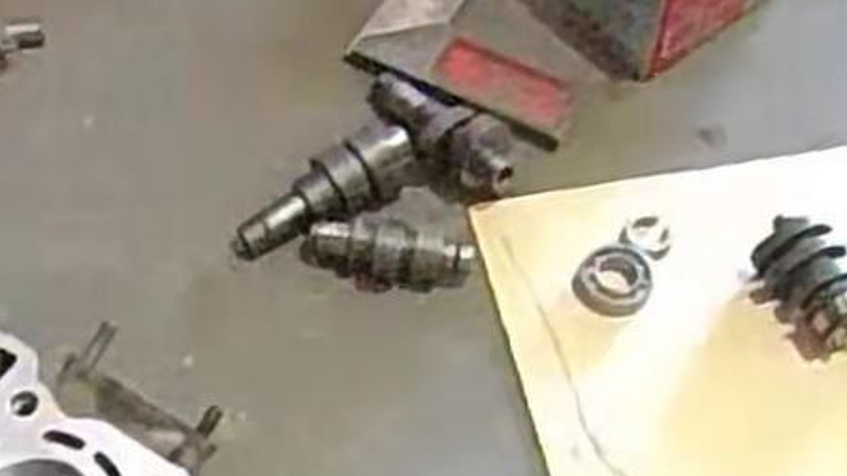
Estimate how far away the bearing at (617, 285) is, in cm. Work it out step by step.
Opposite edges: (571, 283), (653, 283)
Physical span ~ 3.8 cm
Apparent span = 653 - 571 = 82 px
Focal length ~ 1420 px
Distance from the camera = focal length * physical span / apparent span = 1420 * 3.8 / 82 = 65.8 cm
